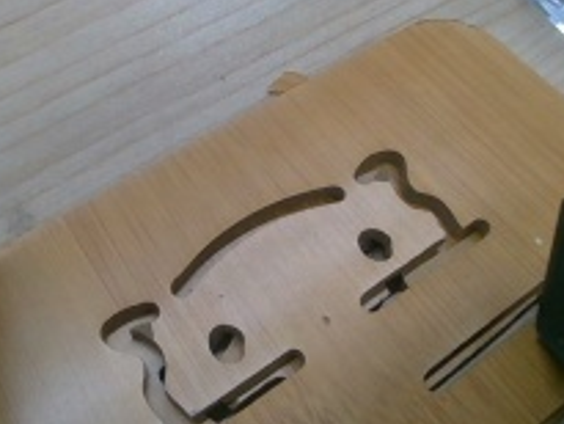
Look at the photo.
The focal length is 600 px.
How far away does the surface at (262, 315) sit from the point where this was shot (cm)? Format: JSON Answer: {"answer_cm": 9.2}
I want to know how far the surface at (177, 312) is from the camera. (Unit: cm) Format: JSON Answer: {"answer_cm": 9.0}
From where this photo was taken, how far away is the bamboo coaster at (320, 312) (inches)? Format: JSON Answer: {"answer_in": 3.7}
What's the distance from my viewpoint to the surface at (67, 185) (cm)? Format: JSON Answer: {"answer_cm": 11.5}
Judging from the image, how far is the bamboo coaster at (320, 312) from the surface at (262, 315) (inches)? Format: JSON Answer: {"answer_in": 0.3}
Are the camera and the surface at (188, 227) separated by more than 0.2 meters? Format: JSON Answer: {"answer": false}
